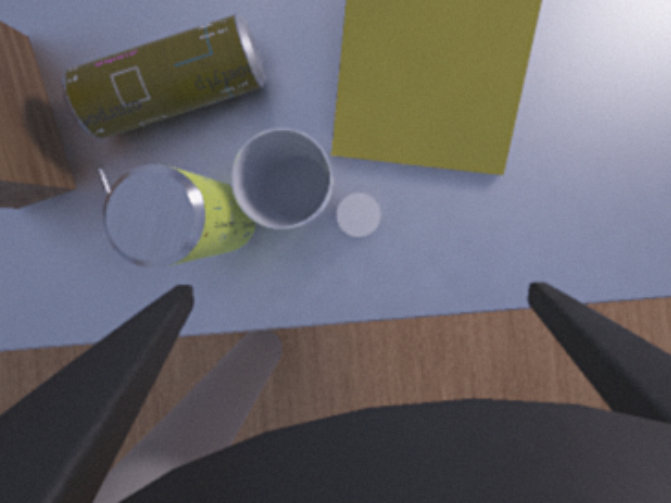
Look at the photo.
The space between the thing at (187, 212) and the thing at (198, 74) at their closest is 0.055 m.
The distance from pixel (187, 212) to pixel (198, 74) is 0.130 m.
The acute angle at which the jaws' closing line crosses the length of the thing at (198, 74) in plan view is 17 degrees.
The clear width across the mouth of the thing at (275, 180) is 0.058 m.
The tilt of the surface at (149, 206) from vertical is 90 degrees.
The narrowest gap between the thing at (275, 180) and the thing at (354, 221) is 0.008 m.
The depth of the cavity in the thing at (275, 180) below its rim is 0.079 m.
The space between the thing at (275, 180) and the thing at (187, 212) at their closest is 0.006 m.
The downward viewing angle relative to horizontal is 86 degrees.
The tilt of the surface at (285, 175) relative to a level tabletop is 1 degree.
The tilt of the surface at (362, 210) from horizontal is 0 degrees.
